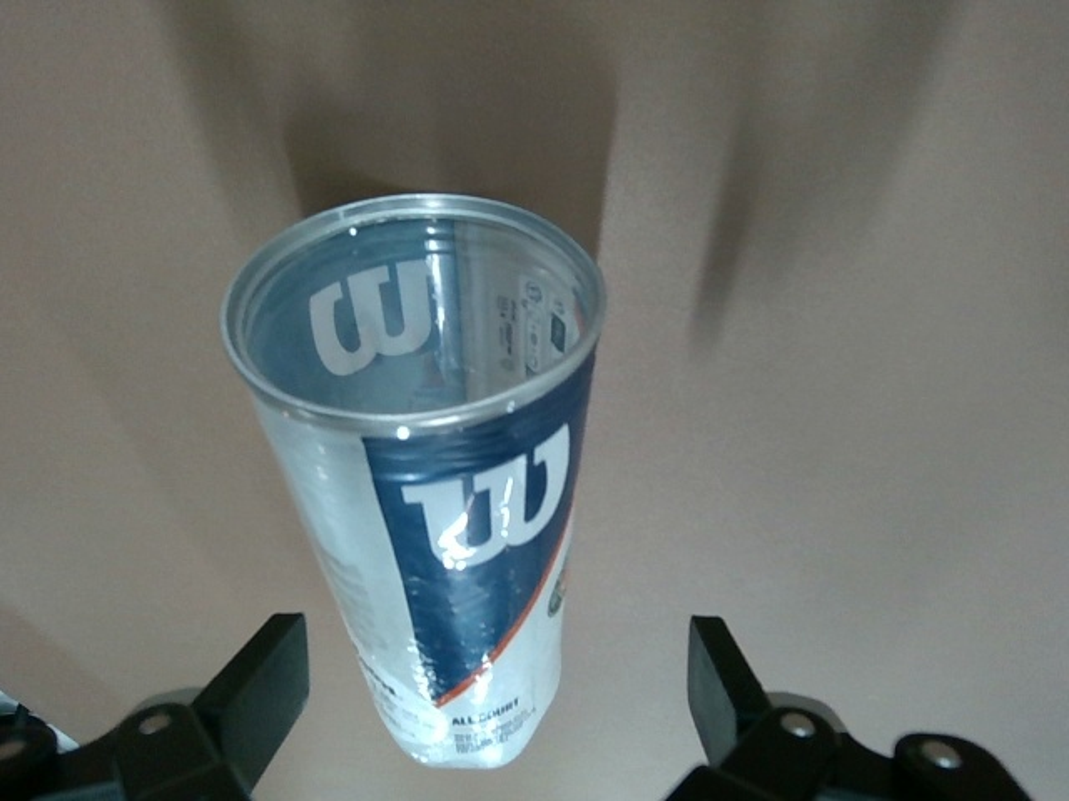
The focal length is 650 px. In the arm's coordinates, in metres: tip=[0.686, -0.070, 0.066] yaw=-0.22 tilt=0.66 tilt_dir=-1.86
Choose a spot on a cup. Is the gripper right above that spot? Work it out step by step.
Cup: pixel (410, 334)
Spot straight below the gripper: (499, 646)
Error right in the image ~ -0.026 m
Error up in the image ~ 0.053 m
Image right, in the arm's axes = (cos(yaw), sin(yaw)) = (cos(-0.22), sin(-0.22)) = (0.976, -0.218)
Image up, in the arm's axes = (-sin(yaw), cos(yaw)) = (0.218, 0.976)
Move = error right * image right + error up * image up = -0.026 * (0.976, -0.218) + 0.053 * (0.218, 0.976) = (-0.014, 0.057) m
Target = tip + move = (0.686, -0.070) + (-0.014, 0.057) = (0.672, -0.013) m
Distance to move = sqrt((-0.014)**2 + 0.057**2) = 0.059 m
Lined up (within 0.02 m)? 0.059 >= 0.02, so no
